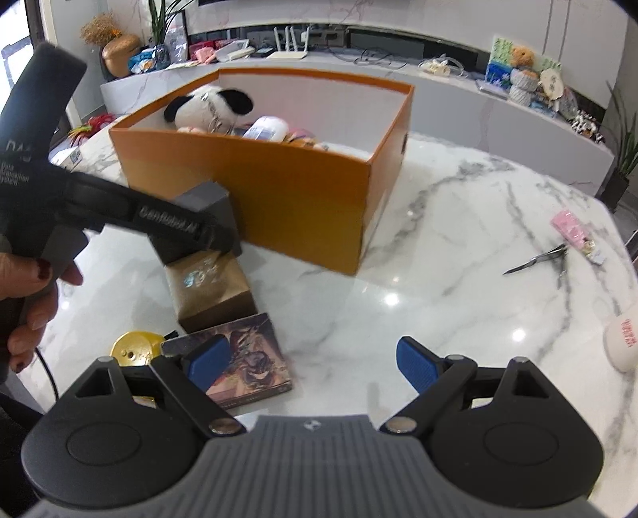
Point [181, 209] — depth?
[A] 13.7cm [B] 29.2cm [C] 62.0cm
A
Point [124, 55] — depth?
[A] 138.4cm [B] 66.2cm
A
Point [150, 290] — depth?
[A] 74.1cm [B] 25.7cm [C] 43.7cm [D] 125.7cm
B
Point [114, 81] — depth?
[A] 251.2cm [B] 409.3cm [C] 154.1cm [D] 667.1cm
C
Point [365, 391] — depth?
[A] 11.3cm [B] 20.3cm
B
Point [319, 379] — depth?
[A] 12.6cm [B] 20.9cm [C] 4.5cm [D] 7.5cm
B
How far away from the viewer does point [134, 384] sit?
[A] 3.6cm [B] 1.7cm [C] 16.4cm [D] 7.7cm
D
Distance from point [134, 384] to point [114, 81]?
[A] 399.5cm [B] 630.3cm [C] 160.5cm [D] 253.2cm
D
